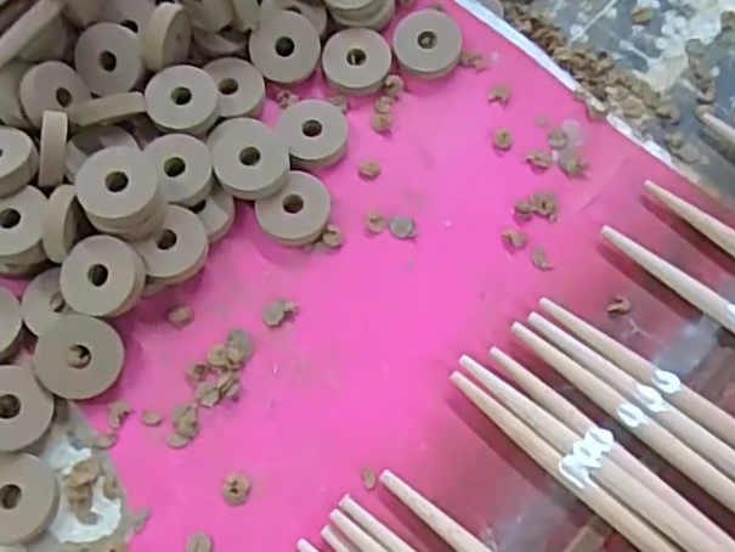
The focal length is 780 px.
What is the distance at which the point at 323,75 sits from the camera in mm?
399

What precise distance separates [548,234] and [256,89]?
16.1cm

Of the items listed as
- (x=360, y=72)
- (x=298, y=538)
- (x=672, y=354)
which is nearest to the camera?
(x=298, y=538)

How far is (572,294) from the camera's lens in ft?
1.190

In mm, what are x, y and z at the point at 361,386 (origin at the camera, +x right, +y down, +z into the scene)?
(-3, 49, 344)

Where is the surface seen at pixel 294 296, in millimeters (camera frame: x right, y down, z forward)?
(-34, 9, 359)

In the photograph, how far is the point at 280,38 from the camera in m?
0.392

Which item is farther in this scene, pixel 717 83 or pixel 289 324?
pixel 717 83

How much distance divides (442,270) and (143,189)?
0.460 ft

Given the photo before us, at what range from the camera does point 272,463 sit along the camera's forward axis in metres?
0.330

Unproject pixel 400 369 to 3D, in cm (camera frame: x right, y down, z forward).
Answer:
(1.5, 4.2, 34.8)

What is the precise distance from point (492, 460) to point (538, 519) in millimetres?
30

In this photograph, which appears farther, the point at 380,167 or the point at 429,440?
the point at 380,167

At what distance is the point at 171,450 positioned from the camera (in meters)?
0.331

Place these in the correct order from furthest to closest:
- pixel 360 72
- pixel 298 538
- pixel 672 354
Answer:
pixel 360 72 > pixel 672 354 > pixel 298 538

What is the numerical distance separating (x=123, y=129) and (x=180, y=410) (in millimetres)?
137

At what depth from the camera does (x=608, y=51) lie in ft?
1.365

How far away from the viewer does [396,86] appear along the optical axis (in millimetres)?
398

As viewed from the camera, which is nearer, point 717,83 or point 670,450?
point 670,450

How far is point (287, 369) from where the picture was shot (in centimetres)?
34.6

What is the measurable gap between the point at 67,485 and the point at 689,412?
10.44 inches

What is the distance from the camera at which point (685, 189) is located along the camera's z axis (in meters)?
0.383

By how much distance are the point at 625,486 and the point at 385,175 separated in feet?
0.585
